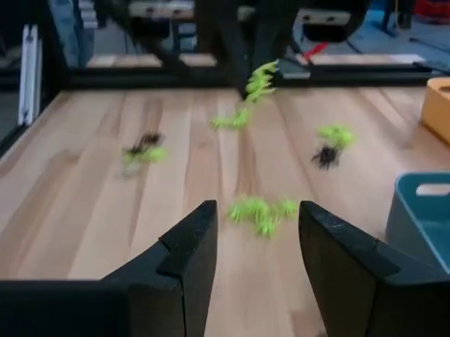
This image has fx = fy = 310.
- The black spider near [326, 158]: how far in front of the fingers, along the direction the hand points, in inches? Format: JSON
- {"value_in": 10.6}
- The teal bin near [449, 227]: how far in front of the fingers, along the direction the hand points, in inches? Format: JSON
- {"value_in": 6.2}
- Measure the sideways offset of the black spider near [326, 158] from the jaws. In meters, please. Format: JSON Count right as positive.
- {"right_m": 0.103}
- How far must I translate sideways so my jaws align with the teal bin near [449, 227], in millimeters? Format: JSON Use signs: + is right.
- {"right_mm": 196}
